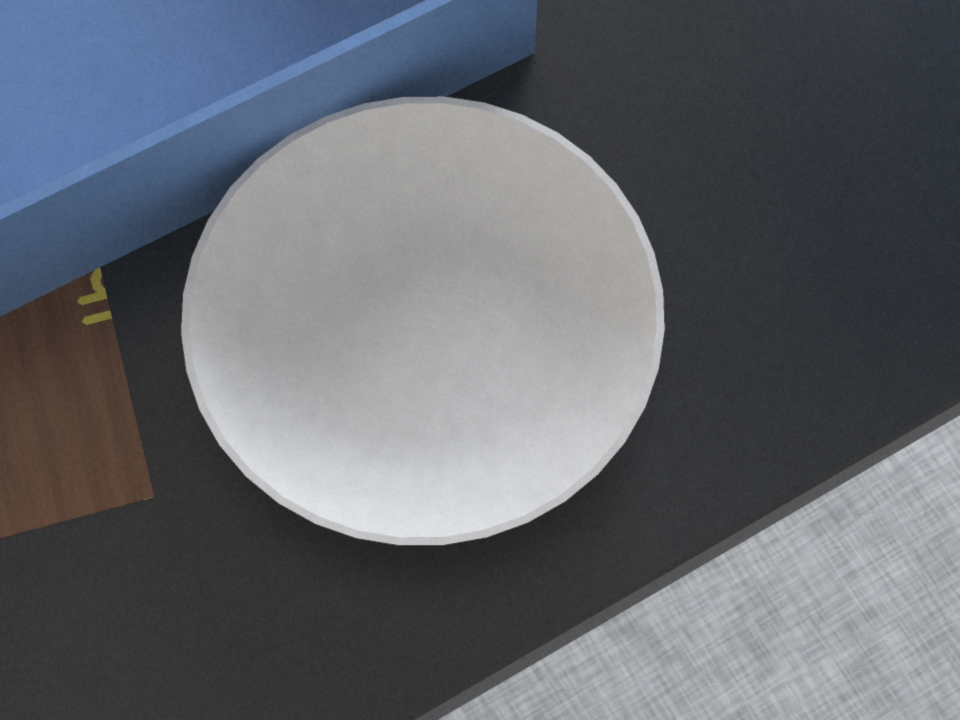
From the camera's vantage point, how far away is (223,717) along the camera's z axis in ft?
2.557

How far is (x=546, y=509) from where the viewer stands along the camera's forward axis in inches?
30.31

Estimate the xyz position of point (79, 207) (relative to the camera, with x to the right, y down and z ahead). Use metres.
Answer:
(-0.153, -0.058, 0.791)

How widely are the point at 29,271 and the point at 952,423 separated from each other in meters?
1.118

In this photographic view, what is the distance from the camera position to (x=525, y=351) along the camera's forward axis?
0.825 metres

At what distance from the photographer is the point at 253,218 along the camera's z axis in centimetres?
82.4

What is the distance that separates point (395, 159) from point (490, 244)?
5.2 cm

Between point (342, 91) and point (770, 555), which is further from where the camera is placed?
point (770, 555)

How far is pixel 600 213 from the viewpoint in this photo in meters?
0.822

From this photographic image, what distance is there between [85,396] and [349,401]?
105mm

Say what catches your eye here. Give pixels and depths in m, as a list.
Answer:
- bowl (422,320): 0.830 m

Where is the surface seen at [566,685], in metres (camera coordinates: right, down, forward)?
(0.071, 0.265, 1.691)

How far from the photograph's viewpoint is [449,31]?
32.31 inches

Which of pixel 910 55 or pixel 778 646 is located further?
pixel 778 646

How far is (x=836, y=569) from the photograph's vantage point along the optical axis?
172.3 cm

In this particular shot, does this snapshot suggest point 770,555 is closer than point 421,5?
No

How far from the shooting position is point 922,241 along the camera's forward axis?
2.773ft

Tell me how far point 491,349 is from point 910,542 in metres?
0.984
